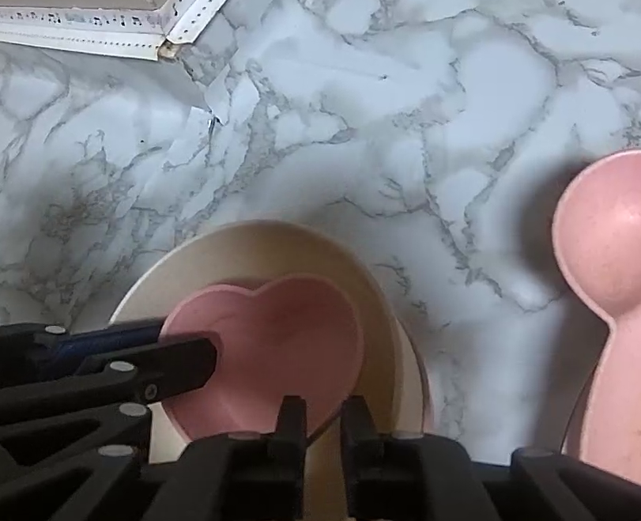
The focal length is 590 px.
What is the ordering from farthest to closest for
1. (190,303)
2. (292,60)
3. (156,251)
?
(292,60) → (156,251) → (190,303)

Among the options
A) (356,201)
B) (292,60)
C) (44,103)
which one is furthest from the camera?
(44,103)

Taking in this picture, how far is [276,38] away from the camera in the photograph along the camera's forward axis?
0.373 metres

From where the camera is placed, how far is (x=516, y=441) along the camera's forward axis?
23.0 cm

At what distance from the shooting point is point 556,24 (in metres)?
0.314

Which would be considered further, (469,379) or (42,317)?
(42,317)

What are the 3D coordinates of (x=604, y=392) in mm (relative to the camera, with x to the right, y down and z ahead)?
(97, 45, 180)

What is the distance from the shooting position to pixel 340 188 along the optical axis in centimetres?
30.9

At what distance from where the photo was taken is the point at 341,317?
0.164 m

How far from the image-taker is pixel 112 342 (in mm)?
180

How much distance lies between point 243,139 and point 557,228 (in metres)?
0.202

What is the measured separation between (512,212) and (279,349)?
5.93 inches

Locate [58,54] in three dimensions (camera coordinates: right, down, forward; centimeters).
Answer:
(-19.5, -15.5, 39.1)

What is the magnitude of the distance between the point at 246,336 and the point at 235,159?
0.575ft

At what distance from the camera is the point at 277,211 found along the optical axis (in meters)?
0.314

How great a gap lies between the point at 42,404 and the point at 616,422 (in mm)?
183

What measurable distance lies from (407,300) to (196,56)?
18.7 cm

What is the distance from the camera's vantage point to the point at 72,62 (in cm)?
39.5

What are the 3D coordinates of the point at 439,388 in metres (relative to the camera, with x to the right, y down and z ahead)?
(0.052, 0.056, 0.250)

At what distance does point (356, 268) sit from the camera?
0.164 m

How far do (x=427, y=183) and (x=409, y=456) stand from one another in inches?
8.37

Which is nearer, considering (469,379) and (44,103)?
(469,379)

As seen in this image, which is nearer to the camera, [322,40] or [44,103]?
[322,40]
